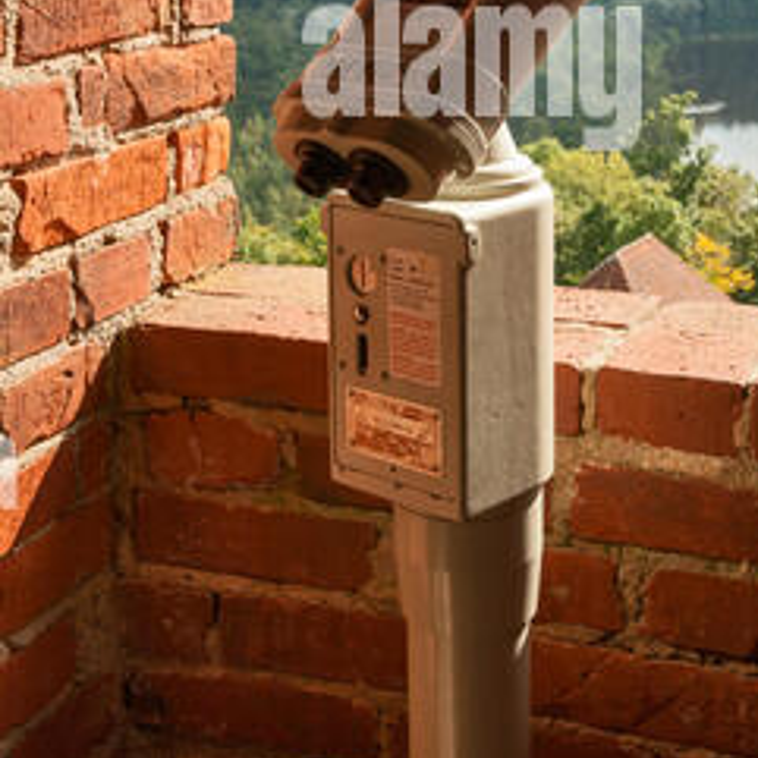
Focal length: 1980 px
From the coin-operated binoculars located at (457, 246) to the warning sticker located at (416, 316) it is 0.08 m.
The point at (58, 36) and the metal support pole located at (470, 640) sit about 0.79 m from each other.
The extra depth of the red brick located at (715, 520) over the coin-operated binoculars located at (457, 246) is 0.35 m.
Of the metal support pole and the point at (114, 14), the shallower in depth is the metal support pole.
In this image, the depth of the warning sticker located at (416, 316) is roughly 1.80 m.
